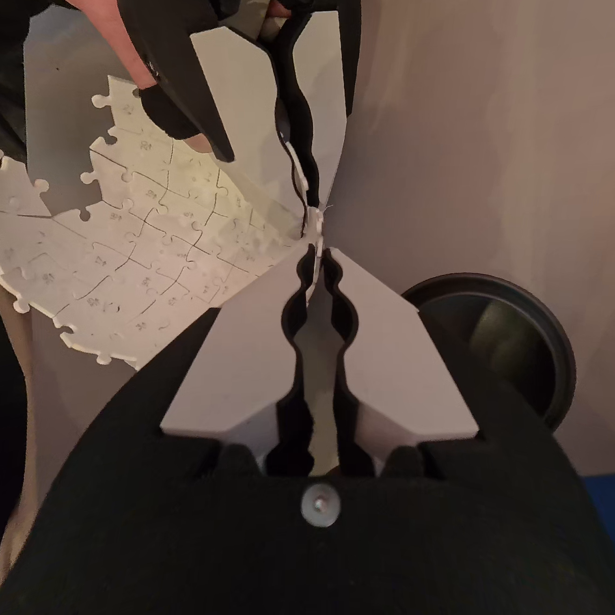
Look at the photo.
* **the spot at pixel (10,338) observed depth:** 31.8 cm
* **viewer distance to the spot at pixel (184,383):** 7.6 cm
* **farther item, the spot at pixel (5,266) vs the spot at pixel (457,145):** the spot at pixel (457,145)
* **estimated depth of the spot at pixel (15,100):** 125.1 cm
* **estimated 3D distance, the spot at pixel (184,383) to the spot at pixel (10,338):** 34.7 cm
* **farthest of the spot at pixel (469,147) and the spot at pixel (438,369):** the spot at pixel (469,147)
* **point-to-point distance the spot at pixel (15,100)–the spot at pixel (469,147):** 179.2 cm
